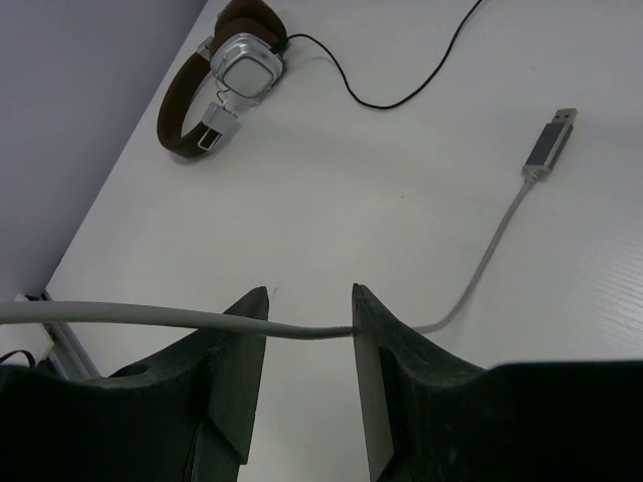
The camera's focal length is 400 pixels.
From the wrist camera's view, on which side of the gripper, left or right, could another object sit without sharing the ear cup @ (x=239, y=25)'s side? Answer: right
From the camera's view, which way would the ear cup @ (x=239, y=25) have to be slid to move it away from the gripper, right or left? Answer: left
